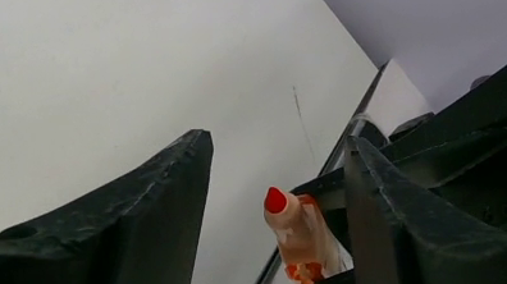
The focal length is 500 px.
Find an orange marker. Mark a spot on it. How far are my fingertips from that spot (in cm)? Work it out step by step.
Where the fingertips would meet: at (274, 145), depth ≈ 14.9 cm
Orange marker: at (307, 244), depth ≈ 15.6 cm
Forward = object depth - fingertip depth = 15.6 - 14.9 = 0.7 cm
Right of the fingertips ≈ 1.0 cm
Down from the fingertips ≈ 3.2 cm
Distance = sqrt(forward^2 + right^2 + down^2) = sqrt(0.7^2 + 1.0^2 + 3.2^2) = 3.4 cm
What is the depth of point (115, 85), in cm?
41.2
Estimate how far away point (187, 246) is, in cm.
12.4
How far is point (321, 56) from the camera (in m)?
0.681
